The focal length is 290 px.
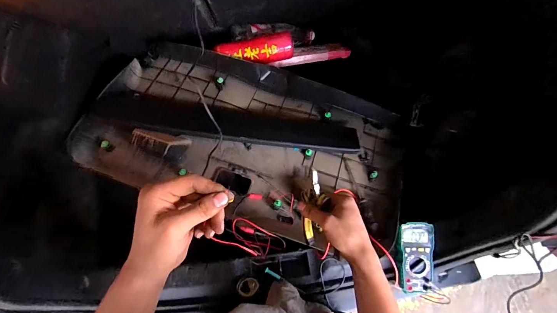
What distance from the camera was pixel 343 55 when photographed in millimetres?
1004

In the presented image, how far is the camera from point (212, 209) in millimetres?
293

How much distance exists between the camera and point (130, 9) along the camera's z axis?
85.6 cm

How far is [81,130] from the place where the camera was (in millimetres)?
739

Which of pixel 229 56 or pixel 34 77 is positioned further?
pixel 229 56

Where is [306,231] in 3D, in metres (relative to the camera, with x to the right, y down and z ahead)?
(0.050, 0.136, 0.517)

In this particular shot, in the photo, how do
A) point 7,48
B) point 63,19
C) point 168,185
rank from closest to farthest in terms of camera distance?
point 168,185 < point 7,48 < point 63,19

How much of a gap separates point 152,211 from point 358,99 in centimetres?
77.5

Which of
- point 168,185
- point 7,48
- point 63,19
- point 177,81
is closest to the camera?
point 168,185

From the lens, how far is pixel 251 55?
3.030 ft

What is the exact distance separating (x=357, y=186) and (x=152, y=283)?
2.018ft

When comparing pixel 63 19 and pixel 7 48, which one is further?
pixel 63 19

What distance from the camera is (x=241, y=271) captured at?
0.715 meters

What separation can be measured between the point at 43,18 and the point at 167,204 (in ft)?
2.343

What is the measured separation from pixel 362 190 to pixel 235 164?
0.358 m

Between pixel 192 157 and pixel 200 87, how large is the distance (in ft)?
0.799

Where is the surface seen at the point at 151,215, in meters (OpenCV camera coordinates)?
(-0.122, 0.057, 0.274)

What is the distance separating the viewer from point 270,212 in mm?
742

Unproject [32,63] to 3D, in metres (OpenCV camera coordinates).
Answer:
(-0.584, -0.222, 0.674)

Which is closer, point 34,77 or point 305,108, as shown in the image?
point 34,77

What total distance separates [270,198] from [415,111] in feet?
1.599

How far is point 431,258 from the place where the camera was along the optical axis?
694 millimetres

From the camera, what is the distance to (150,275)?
0.281 metres
